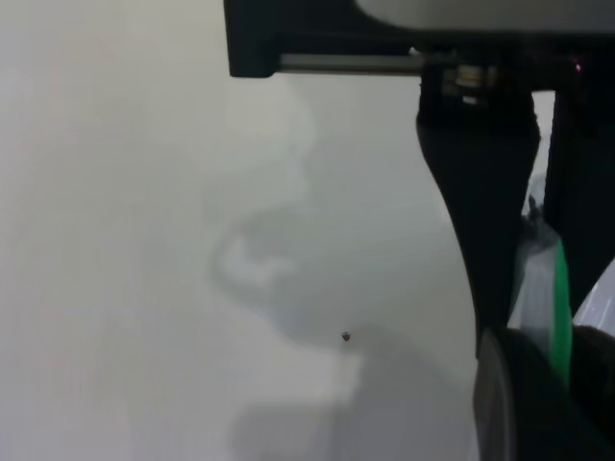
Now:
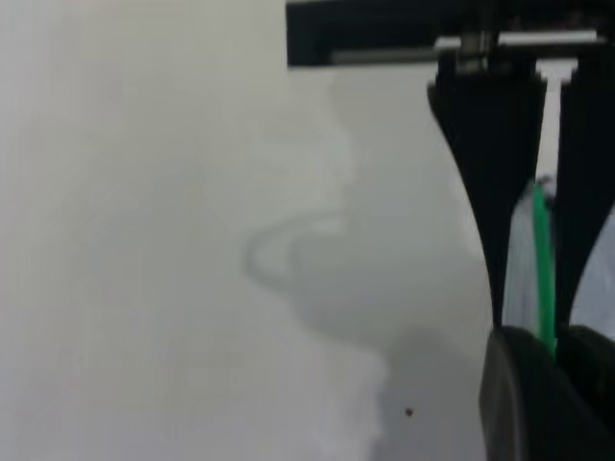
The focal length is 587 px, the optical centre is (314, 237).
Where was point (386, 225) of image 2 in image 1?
[326, 145]
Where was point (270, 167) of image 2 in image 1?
[200, 83]
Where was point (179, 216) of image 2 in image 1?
[100, 138]
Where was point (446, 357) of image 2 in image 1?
[386, 280]
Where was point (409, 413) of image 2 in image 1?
[347, 337]
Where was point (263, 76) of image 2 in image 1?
out of view
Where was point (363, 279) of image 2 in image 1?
[302, 202]
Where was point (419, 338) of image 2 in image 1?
[359, 262]
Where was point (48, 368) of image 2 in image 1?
out of view
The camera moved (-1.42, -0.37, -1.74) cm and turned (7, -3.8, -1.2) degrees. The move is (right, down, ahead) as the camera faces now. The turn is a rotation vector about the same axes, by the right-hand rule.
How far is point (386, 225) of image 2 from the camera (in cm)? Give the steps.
Same point in image 1: (326, 145)
Lens distortion: small
Without the rotation = (326, 145) rotated by (-7, 3.8, 1.2) degrees = (366, 218)
Parallax in x = 366 - 386 = -20 px
Pixels from centre = 366 - 314 = 52 px
Depth = (focal length · move right - pixels from centre · move ahead) / parallax = (587 · (-1.42) - 52 · (-1.74)) / (-20) = (-833.54 - (-90.48)) / (-20) = -743.06 / (-20) = 37.2 cm
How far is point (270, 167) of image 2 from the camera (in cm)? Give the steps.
Same point in image 1: (200, 83)
Lens distortion: small
Without the rotation = (200, 83) rotated by (-7, 3.8, 1.2) degrees = (245, 157)
Parallax in x = 245 - 270 = -25 px
Pixels from centre = 245 - 314 = -69 px
Depth = (focal length · move right - pixels from centre · move ahead) / parallax = (587 · (-1.42) - (-69) · (-1.74)) / (-25) = (-833.54 - 120.06) / (-25) = -953.6 / (-25) = 38.1 cm
